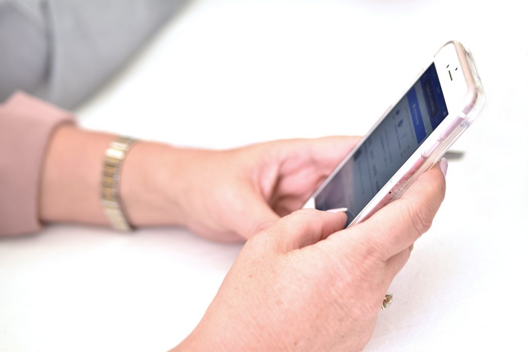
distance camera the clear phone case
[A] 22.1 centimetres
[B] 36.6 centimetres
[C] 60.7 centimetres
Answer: [B]
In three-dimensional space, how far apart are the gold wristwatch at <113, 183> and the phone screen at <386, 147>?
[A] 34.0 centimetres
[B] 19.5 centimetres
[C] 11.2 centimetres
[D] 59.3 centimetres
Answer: [B]
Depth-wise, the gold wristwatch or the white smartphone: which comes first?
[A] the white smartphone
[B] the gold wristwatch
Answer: [A]
